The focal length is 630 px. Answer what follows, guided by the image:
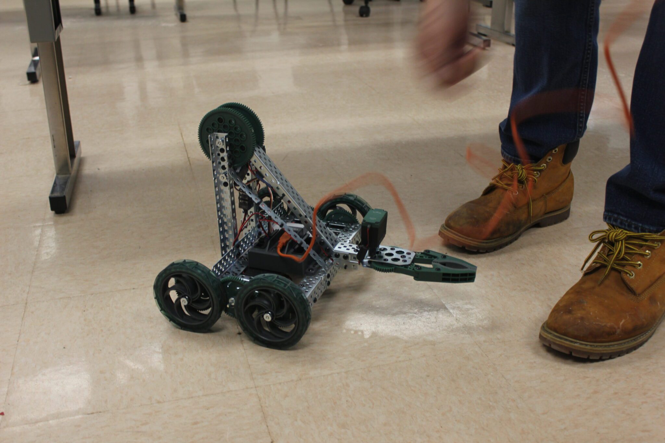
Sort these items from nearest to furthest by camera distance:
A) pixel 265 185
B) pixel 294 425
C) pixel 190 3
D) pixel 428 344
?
pixel 294 425 < pixel 428 344 < pixel 265 185 < pixel 190 3

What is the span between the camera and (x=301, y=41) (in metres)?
3.54

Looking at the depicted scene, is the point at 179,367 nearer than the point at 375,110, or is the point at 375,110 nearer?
the point at 179,367

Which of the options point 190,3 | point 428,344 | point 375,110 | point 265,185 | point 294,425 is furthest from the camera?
point 190,3

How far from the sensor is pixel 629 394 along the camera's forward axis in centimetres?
98

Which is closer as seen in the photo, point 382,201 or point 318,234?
point 318,234

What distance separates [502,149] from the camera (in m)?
1.49

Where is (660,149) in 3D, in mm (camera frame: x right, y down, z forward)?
(566, -124, 1082)

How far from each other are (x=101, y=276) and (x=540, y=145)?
1.01 metres

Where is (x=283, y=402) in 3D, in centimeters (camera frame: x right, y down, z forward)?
(-8, 28, 97)

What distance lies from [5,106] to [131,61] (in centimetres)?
82

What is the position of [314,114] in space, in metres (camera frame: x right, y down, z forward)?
(-0.07, -0.40, 2.34)

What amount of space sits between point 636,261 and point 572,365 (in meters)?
0.23

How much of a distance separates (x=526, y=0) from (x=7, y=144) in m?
1.66

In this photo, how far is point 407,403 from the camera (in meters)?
0.96

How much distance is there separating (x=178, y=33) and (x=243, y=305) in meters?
3.14

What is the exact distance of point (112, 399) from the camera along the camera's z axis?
3.22ft

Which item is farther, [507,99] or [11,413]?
[507,99]

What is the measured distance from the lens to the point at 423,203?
164 centimetres

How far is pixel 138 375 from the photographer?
1033 mm

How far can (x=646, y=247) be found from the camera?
3.66 ft

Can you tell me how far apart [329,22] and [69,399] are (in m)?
3.49

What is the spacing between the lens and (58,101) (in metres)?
1.68
